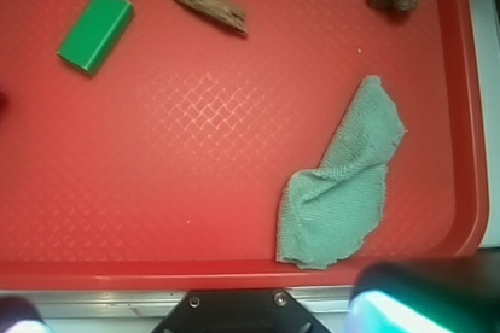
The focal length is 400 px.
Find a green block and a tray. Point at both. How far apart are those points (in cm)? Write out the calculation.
Green block: pixel (108, 15), depth ≈ 28.9 cm
Tray: pixel (132, 177), depth ≈ 29.1 cm
Difference in the image plane ≈ 12.1 cm
Depth difference = 29.1 − 28.9 = 0.2 cm
Distance = √(difference in the image plane² + depth difference²) = √(12.1² + 0.2²) = 12.1 cm
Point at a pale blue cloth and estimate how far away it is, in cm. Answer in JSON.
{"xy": [332, 202], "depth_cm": 28.1}
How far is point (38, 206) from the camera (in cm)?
28.8
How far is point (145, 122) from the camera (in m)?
0.294
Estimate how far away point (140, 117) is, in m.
0.295
